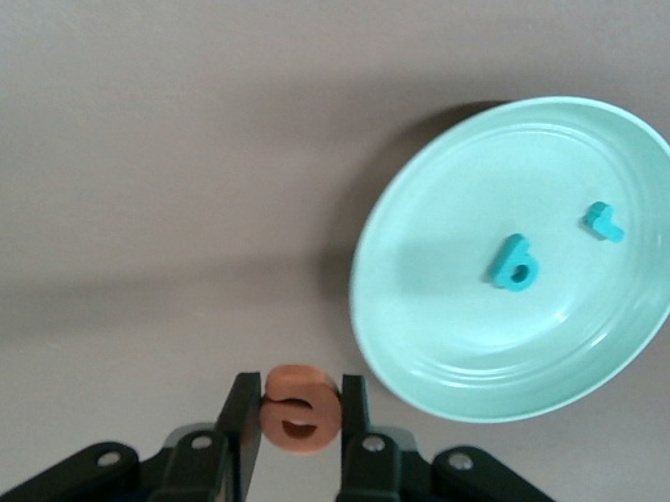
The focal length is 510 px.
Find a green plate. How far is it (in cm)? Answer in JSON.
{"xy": [467, 348], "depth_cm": 31.9}
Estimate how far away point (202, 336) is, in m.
0.292
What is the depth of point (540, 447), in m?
0.364
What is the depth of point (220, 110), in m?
0.250
